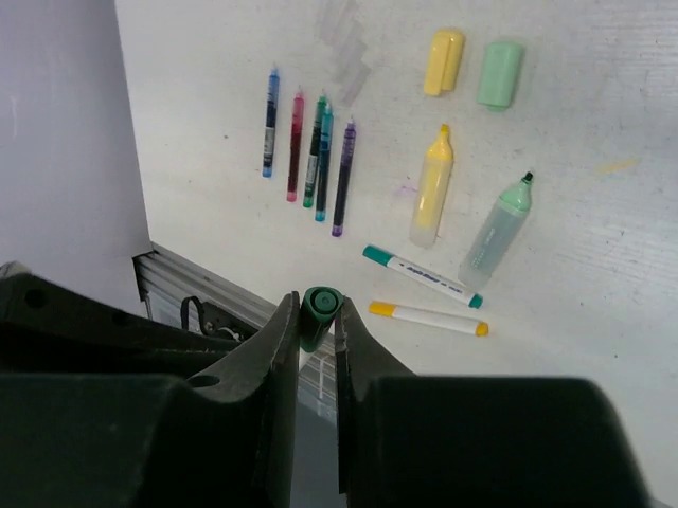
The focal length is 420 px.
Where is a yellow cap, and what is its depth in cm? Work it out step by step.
Position in the image: (443, 61)
Edges: (428, 59), (459, 65)
Size in the image = √((459 − 428)² + (65 − 59)²) = 32 px
Real size ≈ 2.4 cm
Depth = focal length × real size ÷ size in the image = 420 × 2.4 ÷ 32 = 31.5 cm
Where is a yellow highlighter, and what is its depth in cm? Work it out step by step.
Position in the image: (433, 185)
Edges: (420, 245), (446, 125)
Size in the image = √((446 − 420)² + (245 − 125)²) = 123 px
Real size ≈ 10.4 cm
Depth = focal length × real size ÷ size in the image = 420 × 10.4 ÷ 123 = 35.5 cm
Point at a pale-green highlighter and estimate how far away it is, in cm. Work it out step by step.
Position in the image: (498, 233)
Edges: (469, 286), (531, 173)
Size in the image = √((531 − 469)² + (286 − 173)²) = 129 px
Real size ≈ 10.3 cm
Depth = focal length × real size ÷ size in the image = 420 × 10.3 ÷ 129 = 33.5 cm
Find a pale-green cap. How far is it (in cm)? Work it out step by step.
Position in the image: (498, 74)
Edges: (481, 70), (518, 78)
Size in the image = √((518 − 481)² + (78 − 70)²) = 38 px
Real size ≈ 2.5 cm
Depth = focal length × real size ÷ size in the image = 420 × 2.5 ÷ 38 = 27.6 cm
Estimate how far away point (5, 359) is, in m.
0.151
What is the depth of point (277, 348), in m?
0.095
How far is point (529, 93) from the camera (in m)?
0.286
